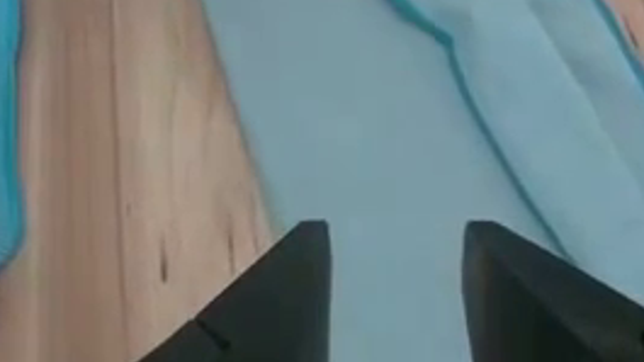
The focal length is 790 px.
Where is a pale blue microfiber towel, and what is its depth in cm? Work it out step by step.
Location: (445, 93)
Endpoints: (263, 179), (616, 22)
Size in pixels = √((616 - 263)² + (179 - 22)²) = 386 px
Real size ≈ 15.9 cm
Distance = focal length · real size / size in pixels = 790 · 15.9 / 386 = 32.5 cm
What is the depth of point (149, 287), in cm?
30.0
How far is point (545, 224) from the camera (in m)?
0.295
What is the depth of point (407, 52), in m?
0.329
